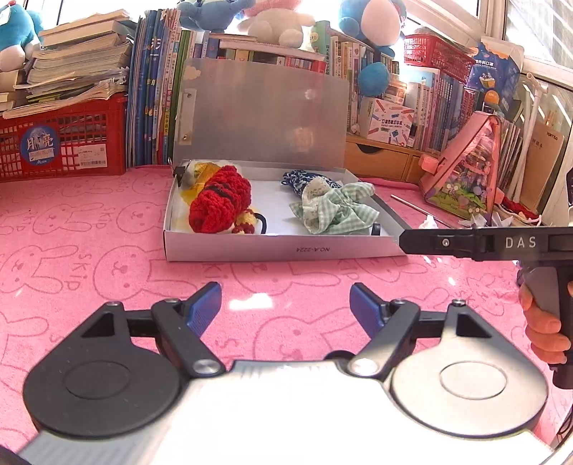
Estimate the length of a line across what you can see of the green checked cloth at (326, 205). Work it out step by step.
Physical size ≈ 10.0 cm
Edges: (289, 205), (366, 205)
Size in the image = 366 - 289 = 77 px
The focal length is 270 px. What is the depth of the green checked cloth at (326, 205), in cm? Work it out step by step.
Distance = focal length · physical size / size in the image = 270 · 10.0 / 77 = 35.1 cm
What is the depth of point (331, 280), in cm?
26.5
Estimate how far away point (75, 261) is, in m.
0.208
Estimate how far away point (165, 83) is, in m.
0.378
